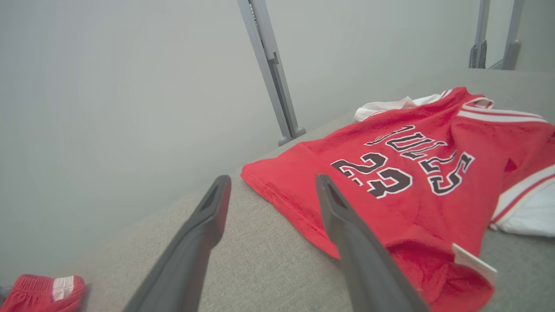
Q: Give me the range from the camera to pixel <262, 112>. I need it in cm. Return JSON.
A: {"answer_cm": 67.1}
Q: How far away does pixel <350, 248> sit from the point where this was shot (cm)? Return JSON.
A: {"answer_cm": 7.1}
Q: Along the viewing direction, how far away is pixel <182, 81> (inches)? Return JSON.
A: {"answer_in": 21.6}
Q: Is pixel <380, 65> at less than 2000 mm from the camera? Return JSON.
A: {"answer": true}
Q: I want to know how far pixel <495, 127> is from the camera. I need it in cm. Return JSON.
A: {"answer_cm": 23.5}
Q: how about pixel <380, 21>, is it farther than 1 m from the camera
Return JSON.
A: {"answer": false}
